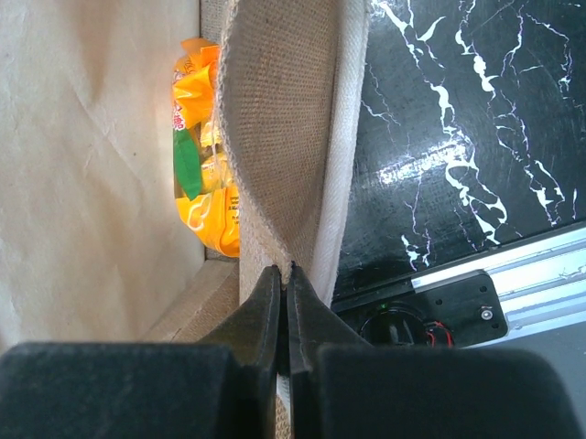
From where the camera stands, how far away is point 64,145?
0.23 metres

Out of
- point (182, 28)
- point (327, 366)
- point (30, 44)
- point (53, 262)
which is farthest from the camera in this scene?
point (182, 28)

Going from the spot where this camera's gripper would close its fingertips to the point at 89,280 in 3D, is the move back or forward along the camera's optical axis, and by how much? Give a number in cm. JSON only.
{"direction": "forward", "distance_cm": 9.7}

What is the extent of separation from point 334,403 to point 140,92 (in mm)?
289

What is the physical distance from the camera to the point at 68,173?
232mm

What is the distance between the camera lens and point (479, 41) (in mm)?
304

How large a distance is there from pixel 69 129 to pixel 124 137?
0.138 feet

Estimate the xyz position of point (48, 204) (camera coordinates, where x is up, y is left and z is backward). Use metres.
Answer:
(0.009, 0.138, -0.222)

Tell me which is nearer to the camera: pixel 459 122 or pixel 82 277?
pixel 82 277

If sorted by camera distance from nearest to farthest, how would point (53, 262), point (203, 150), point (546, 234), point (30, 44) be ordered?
point (30, 44) < point (53, 262) < point (203, 150) < point (546, 234)

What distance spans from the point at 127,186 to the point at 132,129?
40 mm

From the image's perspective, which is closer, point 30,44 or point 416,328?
point 30,44

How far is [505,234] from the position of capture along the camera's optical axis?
13.65 inches

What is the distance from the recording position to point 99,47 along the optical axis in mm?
240

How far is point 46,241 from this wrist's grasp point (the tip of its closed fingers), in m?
0.15

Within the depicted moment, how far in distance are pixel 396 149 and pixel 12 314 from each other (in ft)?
0.95

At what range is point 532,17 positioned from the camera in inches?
11.62

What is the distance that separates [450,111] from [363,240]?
13.2 centimetres

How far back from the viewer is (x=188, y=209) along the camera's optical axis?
274mm

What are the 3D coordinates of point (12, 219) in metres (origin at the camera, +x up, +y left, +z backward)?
(0.000, 0.146, -0.203)

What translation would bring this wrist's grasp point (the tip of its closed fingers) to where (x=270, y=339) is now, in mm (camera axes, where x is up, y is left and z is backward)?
(-4, 2, 68)

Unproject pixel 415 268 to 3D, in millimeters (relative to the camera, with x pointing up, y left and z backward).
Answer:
(-45, -113, -368)

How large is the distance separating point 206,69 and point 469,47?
0.680 feet

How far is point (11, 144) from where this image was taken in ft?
0.66

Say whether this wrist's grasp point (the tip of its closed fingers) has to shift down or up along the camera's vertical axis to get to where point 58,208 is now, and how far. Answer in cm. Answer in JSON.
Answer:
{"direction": "up", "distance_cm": 2.7}

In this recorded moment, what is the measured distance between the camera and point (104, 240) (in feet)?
0.85

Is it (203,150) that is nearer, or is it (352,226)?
(203,150)
